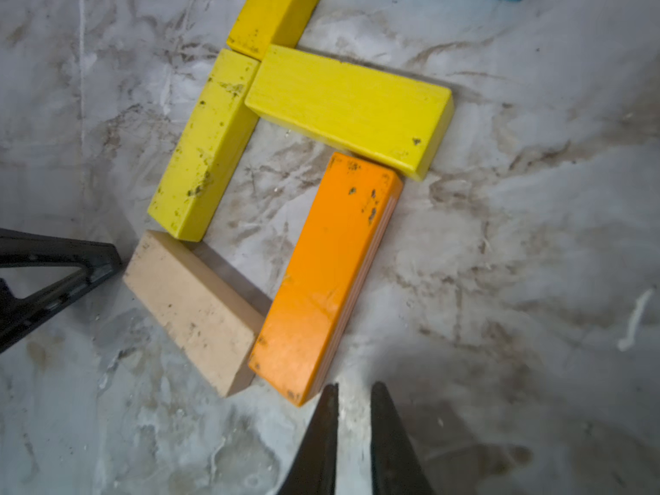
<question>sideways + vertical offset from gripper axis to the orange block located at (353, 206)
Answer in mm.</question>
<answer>1 mm to the left and 49 mm up.</answer>
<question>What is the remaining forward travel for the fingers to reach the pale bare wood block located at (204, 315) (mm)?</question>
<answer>Approximately 35 mm.</answer>
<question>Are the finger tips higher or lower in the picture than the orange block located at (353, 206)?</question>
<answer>Lower.</answer>
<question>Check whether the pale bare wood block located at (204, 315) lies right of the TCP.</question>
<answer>No.</answer>
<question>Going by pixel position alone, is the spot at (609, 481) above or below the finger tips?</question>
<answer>Below.</answer>
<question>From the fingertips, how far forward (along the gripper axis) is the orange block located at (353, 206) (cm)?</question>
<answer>Approximately 3.7 cm.</answer>
